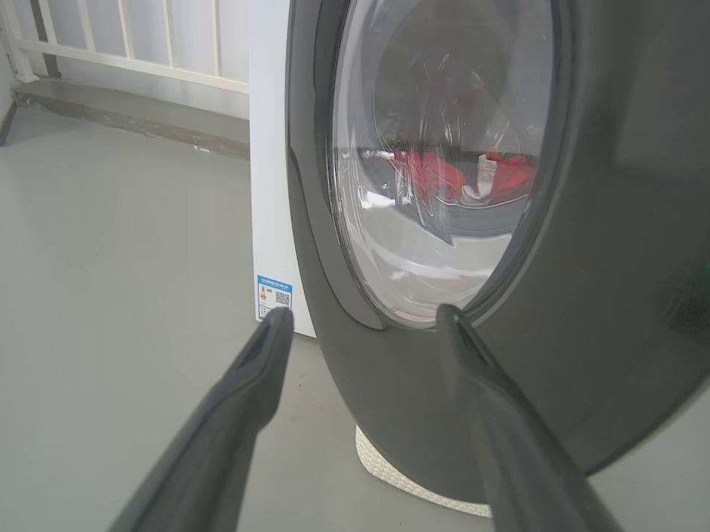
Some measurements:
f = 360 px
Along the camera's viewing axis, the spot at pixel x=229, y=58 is 1292 mm out.
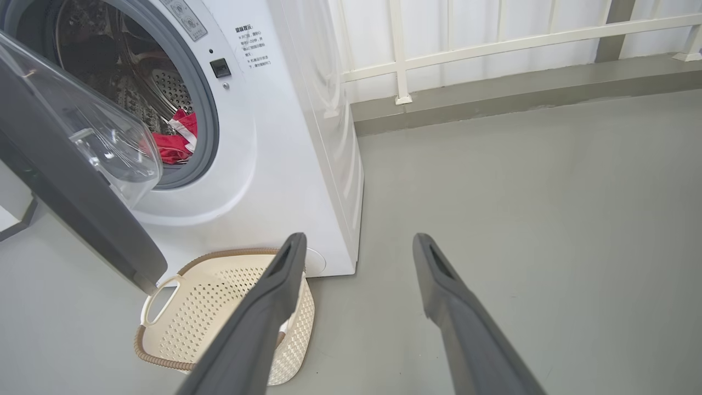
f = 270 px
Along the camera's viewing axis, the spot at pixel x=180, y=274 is 545 mm out.
